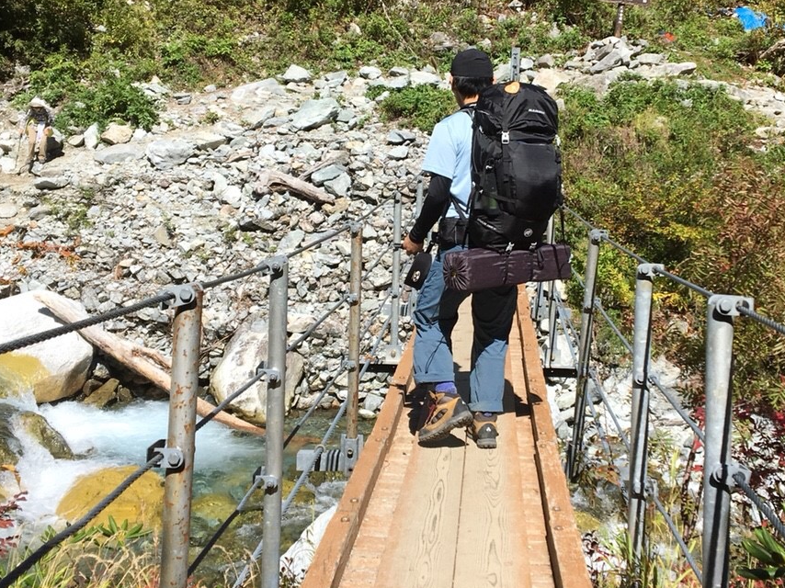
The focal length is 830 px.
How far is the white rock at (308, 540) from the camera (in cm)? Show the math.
Edge pixels: (335, 504), (297, 586)
Physical span ~ 45.0 cm
Span in the image = sqrt((335 - 297)**2 + (586 - 504)**2) = 90 px
Depth = focal length * physical span / span in the image = 830 * 45.0 / 90 = 415.0 cm
